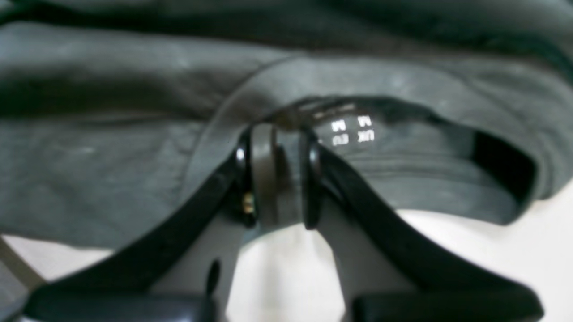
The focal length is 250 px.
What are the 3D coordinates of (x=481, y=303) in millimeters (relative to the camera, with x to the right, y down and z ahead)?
(31, 23, 38)

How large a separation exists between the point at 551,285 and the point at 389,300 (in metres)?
0.145

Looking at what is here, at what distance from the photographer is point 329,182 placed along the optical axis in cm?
8.2

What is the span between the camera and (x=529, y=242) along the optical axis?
11.9cm

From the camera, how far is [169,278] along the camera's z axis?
4.9 cm

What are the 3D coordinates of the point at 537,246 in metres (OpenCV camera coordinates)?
(0.123, 0.042, 0.119)

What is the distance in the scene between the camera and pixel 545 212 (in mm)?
118

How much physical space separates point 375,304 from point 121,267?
0.049 m

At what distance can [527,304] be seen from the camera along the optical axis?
0.039m

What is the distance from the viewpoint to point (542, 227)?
0.118 m

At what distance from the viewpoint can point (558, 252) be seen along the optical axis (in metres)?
0.117

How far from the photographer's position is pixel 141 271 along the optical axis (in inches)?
1.93

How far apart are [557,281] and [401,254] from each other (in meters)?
0.133
